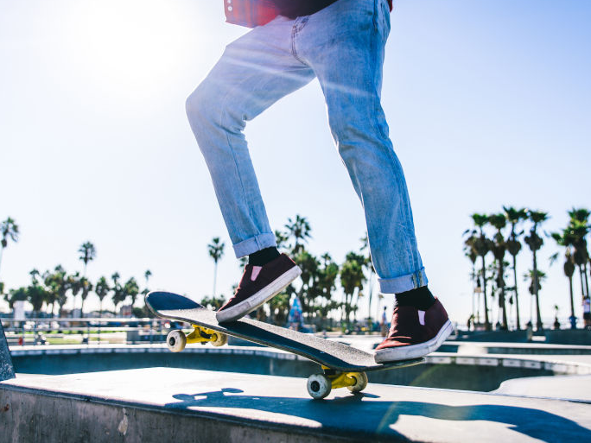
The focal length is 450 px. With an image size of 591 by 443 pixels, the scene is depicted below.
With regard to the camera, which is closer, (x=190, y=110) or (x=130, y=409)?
(x=130, y=409)

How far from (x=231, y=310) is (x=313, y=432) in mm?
884

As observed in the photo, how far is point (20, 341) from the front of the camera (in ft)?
41.9

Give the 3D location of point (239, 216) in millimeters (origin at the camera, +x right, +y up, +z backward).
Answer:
(-235, 21, -1899)

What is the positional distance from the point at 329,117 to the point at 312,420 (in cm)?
110

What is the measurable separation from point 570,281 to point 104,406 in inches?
2381

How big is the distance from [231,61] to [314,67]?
1.38ft

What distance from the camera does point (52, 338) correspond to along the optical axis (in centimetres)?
2644

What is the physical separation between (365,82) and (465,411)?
1.15 metres

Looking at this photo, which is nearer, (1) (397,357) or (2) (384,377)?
(1) (397,357)

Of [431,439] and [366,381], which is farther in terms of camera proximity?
[366,381]

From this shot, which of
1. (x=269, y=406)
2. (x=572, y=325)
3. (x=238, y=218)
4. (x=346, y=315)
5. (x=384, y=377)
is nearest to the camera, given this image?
(x=269, y=406)

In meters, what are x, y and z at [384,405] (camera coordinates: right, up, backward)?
(0.25, -0.52, -1.28)

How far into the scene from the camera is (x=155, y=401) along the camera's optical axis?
1270 millimetres

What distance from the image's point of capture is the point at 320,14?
5.99ft

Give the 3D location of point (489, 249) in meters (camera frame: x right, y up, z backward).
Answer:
(19.92, -2.96, -47.95)

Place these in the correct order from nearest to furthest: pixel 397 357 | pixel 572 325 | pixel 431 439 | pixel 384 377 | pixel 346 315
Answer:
pixel 431 439
pixel 397 357
pixel 384 377
pixel 572 325
pixel 346 315

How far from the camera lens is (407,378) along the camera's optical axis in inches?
292

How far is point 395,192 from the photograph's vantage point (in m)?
1.65

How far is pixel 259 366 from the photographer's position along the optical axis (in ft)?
27.8

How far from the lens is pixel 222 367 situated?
8664 millimetres

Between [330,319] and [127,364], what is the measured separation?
66917 millimetres

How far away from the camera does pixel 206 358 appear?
343 inches
